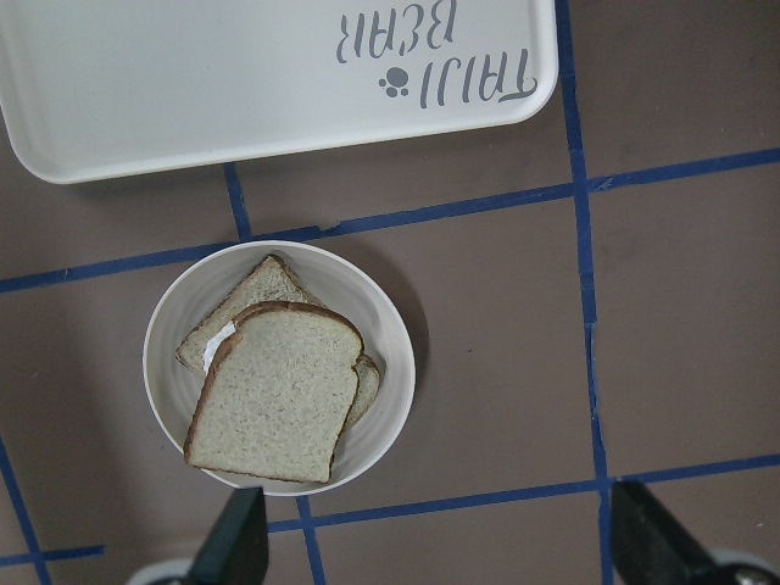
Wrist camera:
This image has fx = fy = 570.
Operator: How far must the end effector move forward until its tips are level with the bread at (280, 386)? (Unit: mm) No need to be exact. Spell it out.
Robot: Two hundred thirty-six millimetres.
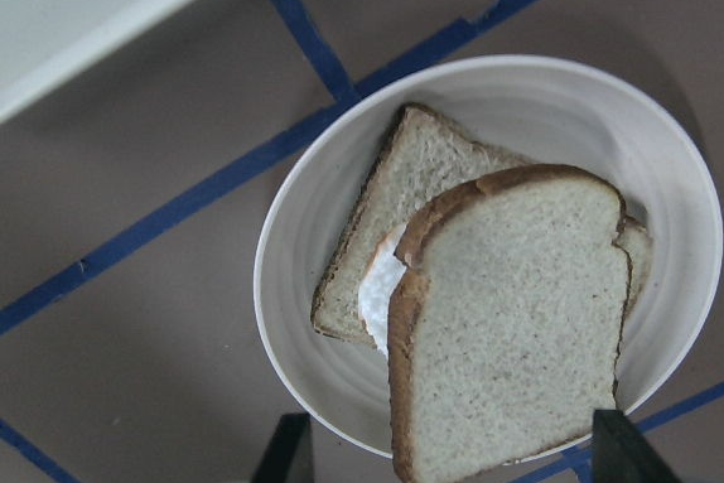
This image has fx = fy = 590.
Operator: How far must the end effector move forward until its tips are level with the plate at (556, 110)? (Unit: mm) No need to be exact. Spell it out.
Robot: Eighty-one millimetres.
